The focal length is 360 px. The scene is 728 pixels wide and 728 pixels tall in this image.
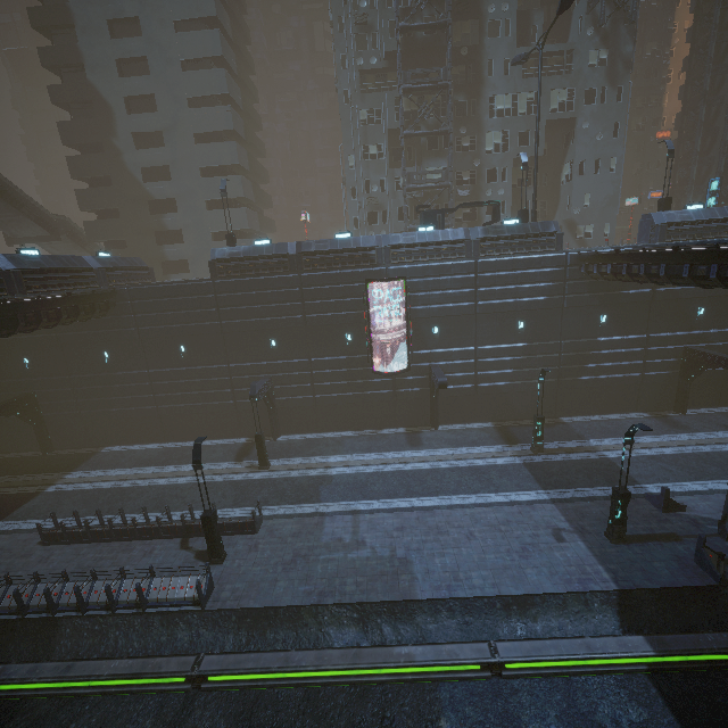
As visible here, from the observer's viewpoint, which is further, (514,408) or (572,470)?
(514,408)

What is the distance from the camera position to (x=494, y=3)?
32.2 meters

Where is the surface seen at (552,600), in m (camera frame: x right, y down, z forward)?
(6.99, 8.76, 13.52)

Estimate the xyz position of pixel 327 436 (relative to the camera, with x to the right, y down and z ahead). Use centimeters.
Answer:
(-279, 544, 2742)

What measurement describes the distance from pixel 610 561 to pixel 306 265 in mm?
22824

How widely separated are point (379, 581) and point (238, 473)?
489 inches

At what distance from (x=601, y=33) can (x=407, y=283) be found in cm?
3134

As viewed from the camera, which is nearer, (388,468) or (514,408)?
(388,468)

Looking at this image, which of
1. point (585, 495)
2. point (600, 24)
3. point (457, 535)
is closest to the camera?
point (457, 535)

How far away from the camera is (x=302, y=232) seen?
68.2 metres

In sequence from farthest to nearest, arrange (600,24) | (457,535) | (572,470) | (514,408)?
(600,24), (514,408), (572,470), (457,535)

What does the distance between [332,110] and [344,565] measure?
70.2 meters

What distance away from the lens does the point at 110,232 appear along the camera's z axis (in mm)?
37688

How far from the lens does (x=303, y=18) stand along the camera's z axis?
5944 centimetres

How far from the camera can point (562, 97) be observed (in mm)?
34094

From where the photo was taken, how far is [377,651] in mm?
12344

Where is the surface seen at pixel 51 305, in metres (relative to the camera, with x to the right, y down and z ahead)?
(-17.34, -3.25, 20.22)

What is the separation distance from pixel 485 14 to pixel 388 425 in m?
37.3

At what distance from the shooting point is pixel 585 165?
117 ft

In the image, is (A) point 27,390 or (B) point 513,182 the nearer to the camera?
(A) point 27,390

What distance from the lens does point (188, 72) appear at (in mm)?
33812

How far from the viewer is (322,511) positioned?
62.5 feet

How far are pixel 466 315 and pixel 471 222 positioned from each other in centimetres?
1635
